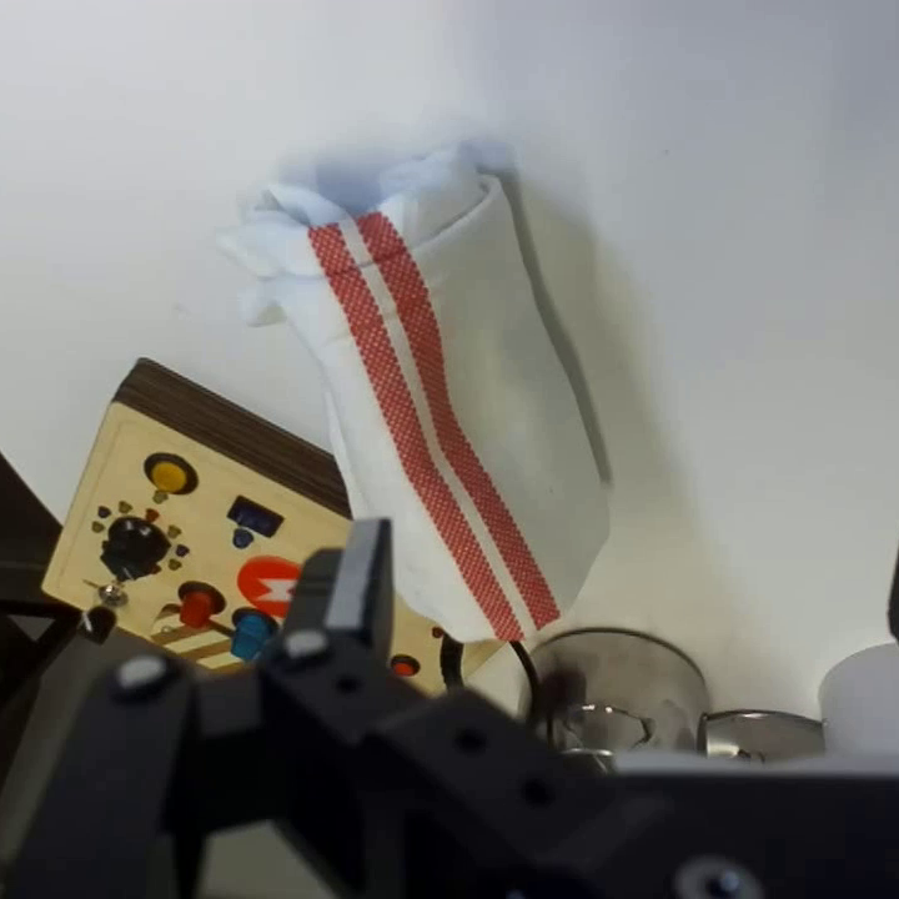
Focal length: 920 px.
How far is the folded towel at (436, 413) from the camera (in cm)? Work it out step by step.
Real size ≈ 17.6 cm
Edges: (355, 164), (511, 641)
Size in pixels = √((511 − 355)² + (641 − 164)²) = 502 px
Depth = focal length × real size ÷ size in pixels = 920 × 17.6 ÷ 502 = 32.3 cm
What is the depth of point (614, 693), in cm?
43.0
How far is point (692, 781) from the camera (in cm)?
9.4
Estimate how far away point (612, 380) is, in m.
0.354
